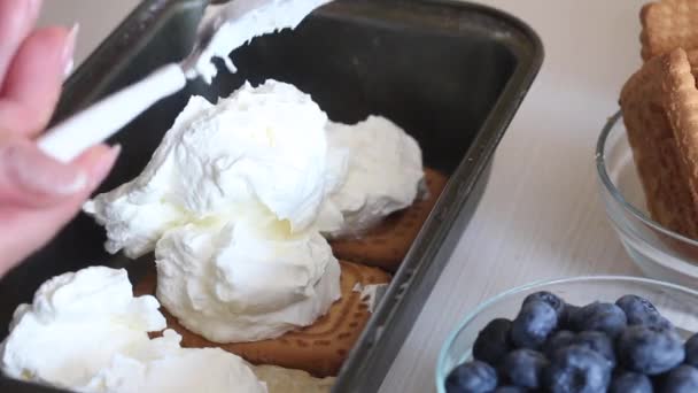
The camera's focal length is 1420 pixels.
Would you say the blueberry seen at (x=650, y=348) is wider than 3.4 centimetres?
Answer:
Nope.
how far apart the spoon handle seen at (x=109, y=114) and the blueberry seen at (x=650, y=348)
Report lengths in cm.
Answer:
14.5
